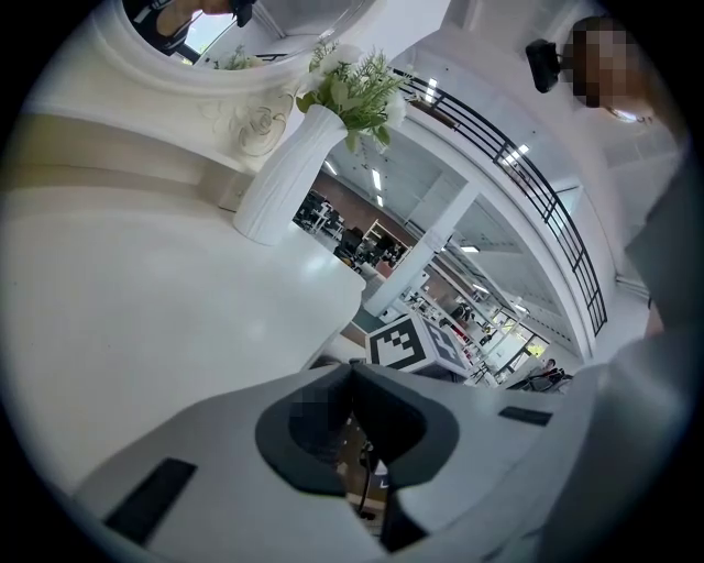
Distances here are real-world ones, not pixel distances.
**The point at (325, 220) from the point at (230, 212), distance? Tell me briefly.**
4.235 metres

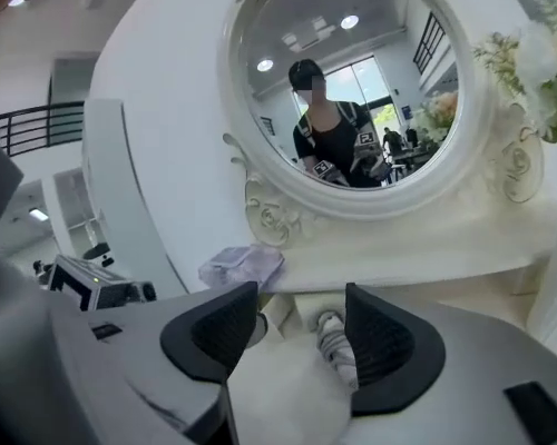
**The point at (250, 69) from the point at (306, 352), distance? Tell me briefly.**
0.584 metres

